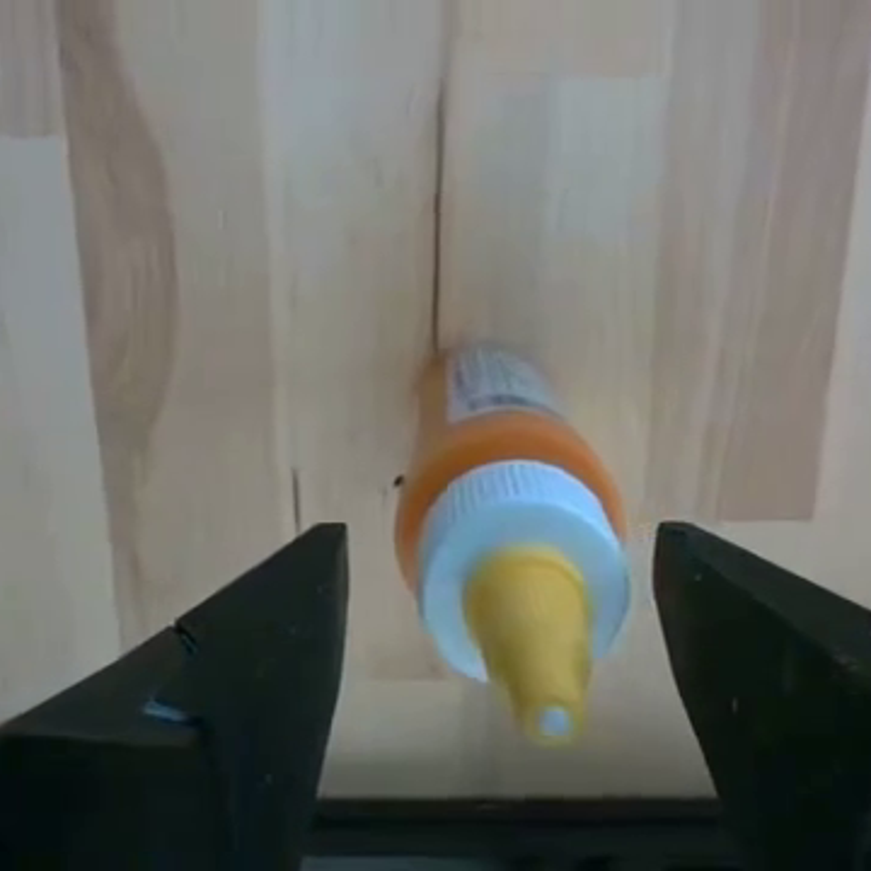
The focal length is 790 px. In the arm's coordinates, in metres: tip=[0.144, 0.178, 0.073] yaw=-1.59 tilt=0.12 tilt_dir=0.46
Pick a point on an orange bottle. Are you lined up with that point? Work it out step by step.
Orange bottle: at (497, 523)
Going straight down, the gripper lands at: (521, 566)
Offset right in the picture ≈ -0.003 m
Offset up in the picture ≈ 0.010 m
Picture right, in the arm's axes = (cos(yaw), sin(yaw)) = (cos(-1.59), sin(-1.59)) = (-0.019, -1.000)
Picture up, in the arm's axes = (-sin(yaw), cos(yaw)) = (1.000, -0.019)
Move = offset right × picture right + offset up × picture up = -0.003 × (-0.019, -1.000) + 0.010 × (1.000, -0.019) = (0.010, 0.003) m
New position = tip + move = (0.144, 0.178) + (0.010, 0.003) = (0.154, 0.181) m
Distance to move = √(0.010² + 0.003²) = 0.010 m
Lined up (within 0.02 m)? 0.010 < 0.02, so yes
